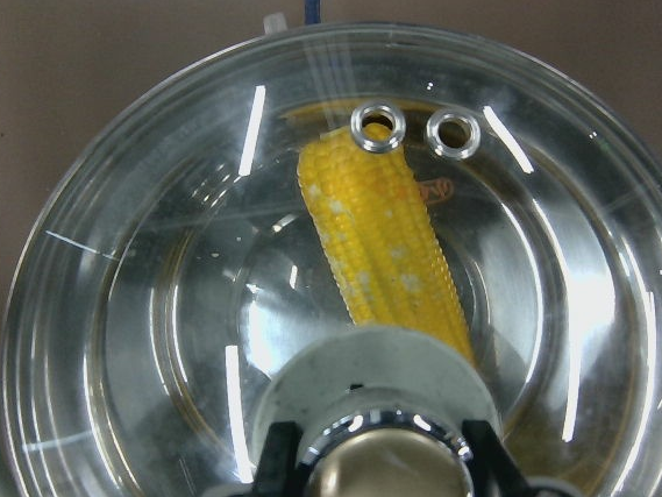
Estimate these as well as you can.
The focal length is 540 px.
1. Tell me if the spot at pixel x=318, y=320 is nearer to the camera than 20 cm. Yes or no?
No.
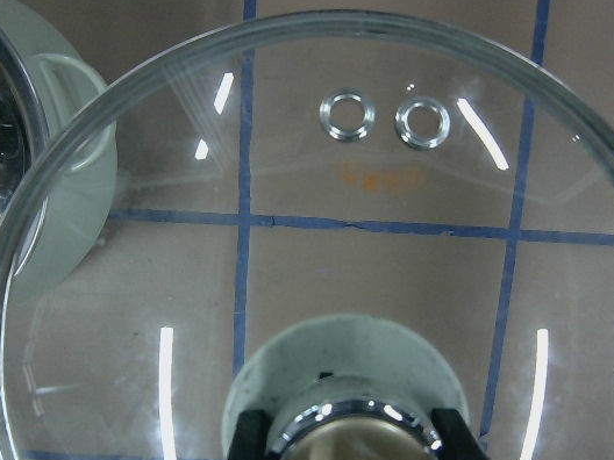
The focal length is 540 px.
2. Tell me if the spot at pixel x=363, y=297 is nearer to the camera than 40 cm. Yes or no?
No.
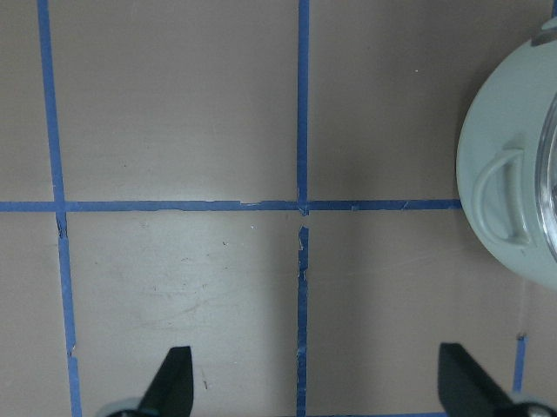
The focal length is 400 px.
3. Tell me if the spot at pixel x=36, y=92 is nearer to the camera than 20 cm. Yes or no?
No.
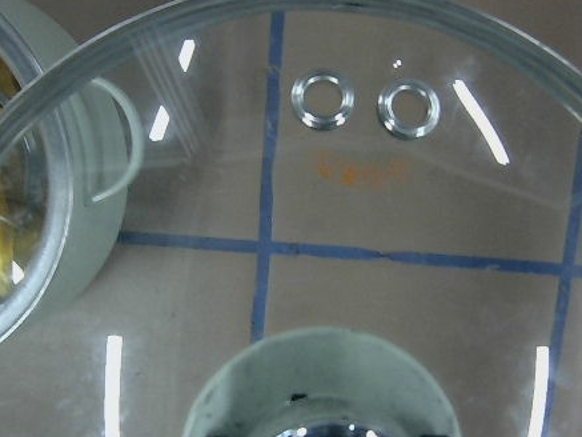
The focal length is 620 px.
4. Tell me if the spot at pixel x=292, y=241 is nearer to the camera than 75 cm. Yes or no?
Yes.
